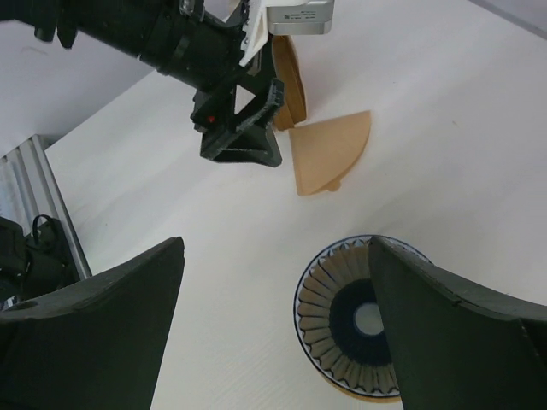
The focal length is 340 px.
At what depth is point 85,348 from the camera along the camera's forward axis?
0.074 meters

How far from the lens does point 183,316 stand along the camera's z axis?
42.4 centimetres

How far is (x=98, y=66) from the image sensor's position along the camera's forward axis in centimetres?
60.6

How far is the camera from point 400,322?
4.35 inches

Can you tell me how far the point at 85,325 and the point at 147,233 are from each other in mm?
438

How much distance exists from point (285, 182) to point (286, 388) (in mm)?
252

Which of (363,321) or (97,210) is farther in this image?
(97,210)

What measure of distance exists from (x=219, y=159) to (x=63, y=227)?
0.371 m

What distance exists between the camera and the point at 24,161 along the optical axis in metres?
0.617

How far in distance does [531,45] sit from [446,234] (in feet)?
0.980

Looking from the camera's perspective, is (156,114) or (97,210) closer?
(97,210)

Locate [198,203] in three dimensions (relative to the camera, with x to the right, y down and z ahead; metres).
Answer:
(-0.114, -0.005, 0.484)

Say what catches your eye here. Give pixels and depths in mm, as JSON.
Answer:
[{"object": "dripper", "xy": [333, 317], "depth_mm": 276}]

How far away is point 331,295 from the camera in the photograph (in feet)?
0.931

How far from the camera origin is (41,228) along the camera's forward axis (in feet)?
1.727

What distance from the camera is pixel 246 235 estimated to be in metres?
0.445

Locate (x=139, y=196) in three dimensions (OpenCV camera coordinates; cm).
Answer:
(-21.4, -1.7, 51.8)

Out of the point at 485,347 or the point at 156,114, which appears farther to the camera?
the point at 156,114
